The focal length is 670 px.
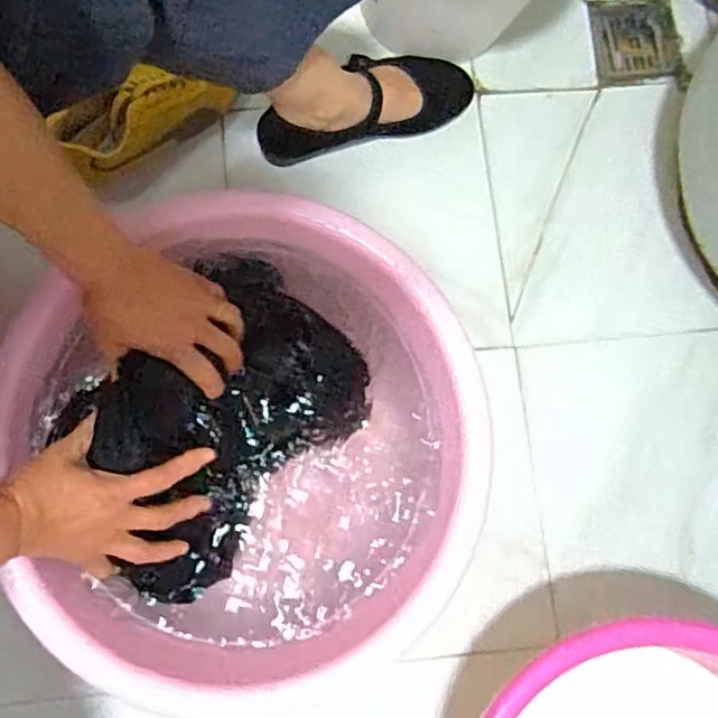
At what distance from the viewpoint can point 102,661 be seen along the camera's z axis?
54.1cm

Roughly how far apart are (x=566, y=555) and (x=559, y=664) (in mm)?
142

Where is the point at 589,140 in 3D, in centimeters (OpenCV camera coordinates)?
(26.8, -25.9, 78.9)

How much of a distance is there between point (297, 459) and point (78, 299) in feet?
0.78

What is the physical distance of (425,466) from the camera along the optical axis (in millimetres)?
624

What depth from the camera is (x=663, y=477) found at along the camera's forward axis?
0.75m

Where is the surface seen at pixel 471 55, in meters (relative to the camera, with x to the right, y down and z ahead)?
(0.127, -0.351, 0.752)

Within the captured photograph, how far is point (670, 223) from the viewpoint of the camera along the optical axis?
0.79 m

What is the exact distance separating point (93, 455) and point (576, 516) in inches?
19.18

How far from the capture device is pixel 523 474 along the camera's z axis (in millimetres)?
731

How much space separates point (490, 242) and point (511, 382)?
0.512 ft

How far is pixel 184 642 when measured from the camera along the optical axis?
0.59 metres

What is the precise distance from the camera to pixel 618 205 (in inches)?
30.87

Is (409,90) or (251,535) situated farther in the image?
(409,90)

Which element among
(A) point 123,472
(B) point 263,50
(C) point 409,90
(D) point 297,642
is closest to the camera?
(B) point 263,50

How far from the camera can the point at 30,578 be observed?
543 millimetres

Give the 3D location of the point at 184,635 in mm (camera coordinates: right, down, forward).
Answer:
(-153, 235, 594)

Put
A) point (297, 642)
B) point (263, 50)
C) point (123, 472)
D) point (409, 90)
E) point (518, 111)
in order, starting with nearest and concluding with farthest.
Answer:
point (263, 50), point (123, 472), point (297, 642), point (409, 90), point (518, 111)

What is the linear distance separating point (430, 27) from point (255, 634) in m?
0.62

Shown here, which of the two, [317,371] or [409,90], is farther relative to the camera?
[409,90]

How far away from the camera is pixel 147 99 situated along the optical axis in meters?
0.64

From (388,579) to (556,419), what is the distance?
0.852 feet
